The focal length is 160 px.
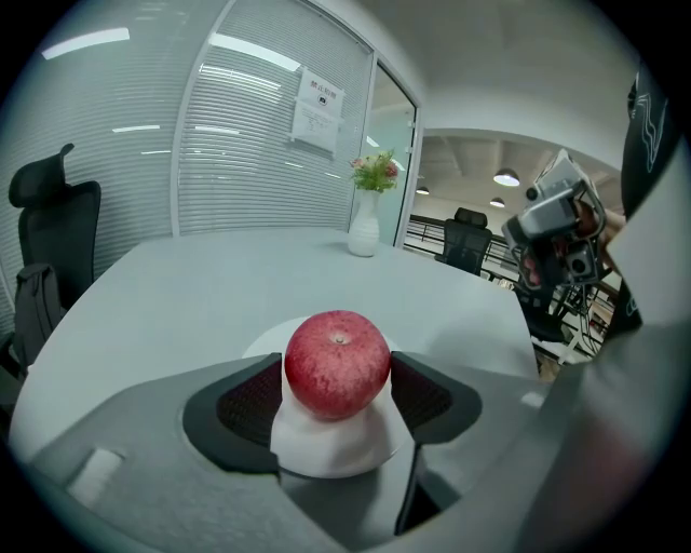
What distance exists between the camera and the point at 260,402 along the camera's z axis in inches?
2.44

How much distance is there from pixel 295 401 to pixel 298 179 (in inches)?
39.53

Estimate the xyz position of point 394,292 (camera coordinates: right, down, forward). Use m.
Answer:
(0.095, 0.033, 0.306)

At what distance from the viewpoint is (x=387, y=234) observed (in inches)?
73.93

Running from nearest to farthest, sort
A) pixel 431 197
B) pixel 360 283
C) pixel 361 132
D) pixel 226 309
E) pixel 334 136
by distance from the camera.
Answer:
pixel 226 309, pixel 360 283, pixel 334 136, pixel 361 132, pixel 431 197

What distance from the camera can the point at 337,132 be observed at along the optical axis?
0.865 meters

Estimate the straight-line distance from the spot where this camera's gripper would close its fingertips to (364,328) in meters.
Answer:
0.025

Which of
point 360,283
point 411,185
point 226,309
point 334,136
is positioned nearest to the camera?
point 226,309

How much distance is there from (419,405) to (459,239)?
6.227ft

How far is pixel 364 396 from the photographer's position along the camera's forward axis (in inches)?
3.04

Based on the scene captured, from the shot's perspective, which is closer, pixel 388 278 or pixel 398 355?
pixel 398 355

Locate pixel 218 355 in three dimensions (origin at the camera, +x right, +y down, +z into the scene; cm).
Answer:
(-12.3, 7.9, 12.5)

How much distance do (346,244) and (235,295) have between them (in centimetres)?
47.6

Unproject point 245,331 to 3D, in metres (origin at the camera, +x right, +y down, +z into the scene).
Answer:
(-0.114, 0.064, 0.164)

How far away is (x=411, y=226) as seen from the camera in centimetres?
377.6

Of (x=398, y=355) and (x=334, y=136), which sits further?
(x=334, y=136)

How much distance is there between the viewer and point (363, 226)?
478 mm

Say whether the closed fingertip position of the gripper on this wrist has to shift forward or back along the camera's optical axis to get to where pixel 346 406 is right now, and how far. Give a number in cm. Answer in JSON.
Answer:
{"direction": "back", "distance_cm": 3.5}

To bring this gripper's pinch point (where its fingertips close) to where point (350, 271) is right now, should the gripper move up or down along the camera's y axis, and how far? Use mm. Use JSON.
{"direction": "up", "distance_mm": 62}

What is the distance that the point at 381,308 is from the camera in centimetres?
24.8

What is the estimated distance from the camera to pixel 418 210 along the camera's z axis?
4981 millimetres

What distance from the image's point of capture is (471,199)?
4031 millimetres

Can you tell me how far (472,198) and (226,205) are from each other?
597.1 centimetres

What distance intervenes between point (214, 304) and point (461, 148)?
5.713m

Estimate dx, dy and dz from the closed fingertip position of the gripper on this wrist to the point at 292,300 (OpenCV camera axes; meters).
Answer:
(-0.087, -0.015, 0.124)

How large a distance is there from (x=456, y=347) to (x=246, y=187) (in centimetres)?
94.4

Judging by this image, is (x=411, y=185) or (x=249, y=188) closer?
(x=249, y=188)
